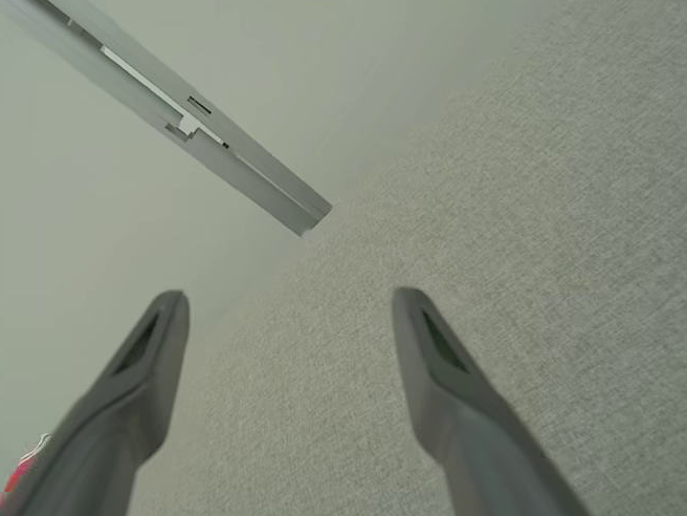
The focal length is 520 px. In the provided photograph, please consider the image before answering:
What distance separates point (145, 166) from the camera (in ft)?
2.396

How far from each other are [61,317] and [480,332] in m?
0.812

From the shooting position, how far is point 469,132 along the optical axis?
14.44 inches

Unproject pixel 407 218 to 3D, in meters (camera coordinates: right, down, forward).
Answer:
(0.042, -0.026, 0.354)

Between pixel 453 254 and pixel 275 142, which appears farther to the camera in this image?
pixel 275 142

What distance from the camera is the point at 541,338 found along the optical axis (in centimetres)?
22.6

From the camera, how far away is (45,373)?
2.954ft

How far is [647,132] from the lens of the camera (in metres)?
0.253

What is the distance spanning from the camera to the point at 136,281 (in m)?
0.826

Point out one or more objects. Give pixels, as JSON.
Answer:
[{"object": "garment", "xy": [21, 470]}]

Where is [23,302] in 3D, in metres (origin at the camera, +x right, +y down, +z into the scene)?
(-0.546, 0.077, 0.818)

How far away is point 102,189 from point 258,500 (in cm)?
59.7

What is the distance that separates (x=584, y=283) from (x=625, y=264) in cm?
1.6

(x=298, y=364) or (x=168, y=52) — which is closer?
(x=298, y=364)

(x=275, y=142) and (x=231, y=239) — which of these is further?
(x=231, y=239)

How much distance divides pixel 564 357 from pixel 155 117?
0.640 m

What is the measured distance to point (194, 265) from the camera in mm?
827

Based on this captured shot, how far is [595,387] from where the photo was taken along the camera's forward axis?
7.85 inches
